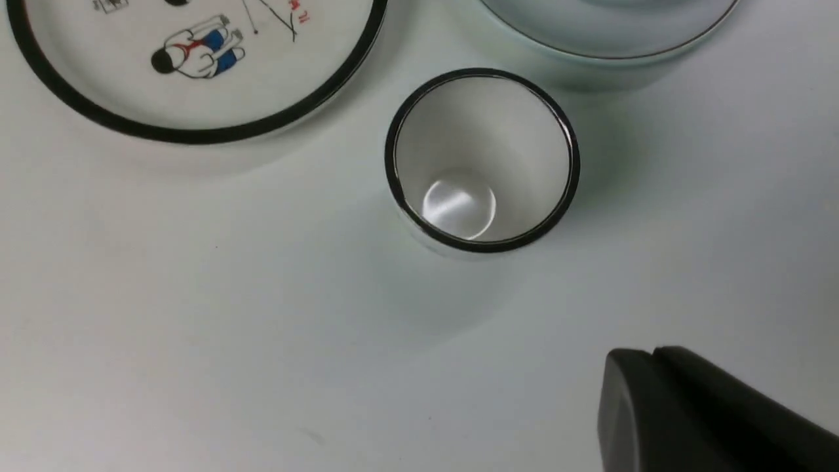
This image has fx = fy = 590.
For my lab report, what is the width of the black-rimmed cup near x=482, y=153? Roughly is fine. approximately 77mm
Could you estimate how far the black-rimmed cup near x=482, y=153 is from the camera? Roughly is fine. approximately 277mm
